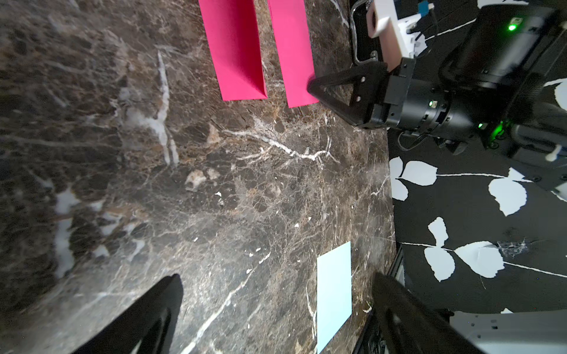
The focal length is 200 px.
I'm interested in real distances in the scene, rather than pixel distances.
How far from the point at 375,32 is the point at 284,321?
32.0cm

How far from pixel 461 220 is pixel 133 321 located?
78.6 centimetres

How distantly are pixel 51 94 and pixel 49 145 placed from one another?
0.90 inches

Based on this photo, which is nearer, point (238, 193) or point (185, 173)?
point (185, 173)

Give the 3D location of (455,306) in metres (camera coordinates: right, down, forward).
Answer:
(0.557, 0.396, 0.621)

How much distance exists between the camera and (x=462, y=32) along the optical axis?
0.53 metres

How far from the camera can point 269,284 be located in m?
0.20

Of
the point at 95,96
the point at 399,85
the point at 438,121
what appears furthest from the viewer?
the point at 438,121

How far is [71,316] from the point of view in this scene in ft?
0.32

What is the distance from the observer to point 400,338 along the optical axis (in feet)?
0.27

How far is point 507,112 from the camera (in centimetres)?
18.4

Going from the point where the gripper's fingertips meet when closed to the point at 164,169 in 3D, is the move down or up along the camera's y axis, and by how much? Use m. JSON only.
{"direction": "up", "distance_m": 0.052}

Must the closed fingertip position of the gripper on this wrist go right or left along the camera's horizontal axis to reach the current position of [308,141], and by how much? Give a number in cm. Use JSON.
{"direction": "right", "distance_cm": 4.0}

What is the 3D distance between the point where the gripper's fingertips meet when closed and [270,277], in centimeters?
11.6

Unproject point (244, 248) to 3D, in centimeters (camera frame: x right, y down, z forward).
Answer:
(-3.0, 6.4, 17.7)

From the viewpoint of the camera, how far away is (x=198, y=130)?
14.9 centimetres

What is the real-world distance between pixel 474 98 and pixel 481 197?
51.5 centimetres

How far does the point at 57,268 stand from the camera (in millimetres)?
93

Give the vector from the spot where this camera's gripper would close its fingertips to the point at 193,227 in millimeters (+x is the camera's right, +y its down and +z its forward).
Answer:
(-61, -13, 47)

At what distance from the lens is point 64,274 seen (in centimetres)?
9.5

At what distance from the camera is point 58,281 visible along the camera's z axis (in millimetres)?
93

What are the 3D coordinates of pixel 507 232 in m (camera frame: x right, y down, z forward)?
(0.609, 0.151, 0.527)

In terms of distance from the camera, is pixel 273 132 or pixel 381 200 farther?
pixel 381 200

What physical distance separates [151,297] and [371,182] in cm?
47.1

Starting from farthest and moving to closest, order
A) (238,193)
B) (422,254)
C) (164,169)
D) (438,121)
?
(422,254) → (438,121) → (238,193) → (164,169)

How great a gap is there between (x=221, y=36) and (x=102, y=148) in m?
0.12
